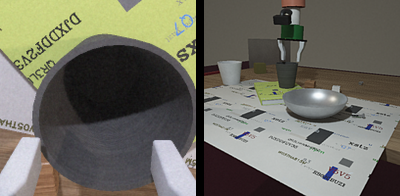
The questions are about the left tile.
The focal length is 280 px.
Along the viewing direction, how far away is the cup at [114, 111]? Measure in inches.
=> roughly 7.8 inches
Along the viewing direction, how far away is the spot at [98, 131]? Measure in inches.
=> roughly 7.0 inches
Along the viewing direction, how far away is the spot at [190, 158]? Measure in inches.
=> roughly 10.1 inches
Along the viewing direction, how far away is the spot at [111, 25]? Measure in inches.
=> roughly 7.6 inches
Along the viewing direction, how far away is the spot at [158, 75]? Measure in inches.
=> roughly 6.3 inches
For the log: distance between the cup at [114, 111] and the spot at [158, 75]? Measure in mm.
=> roughly 49 millimeters
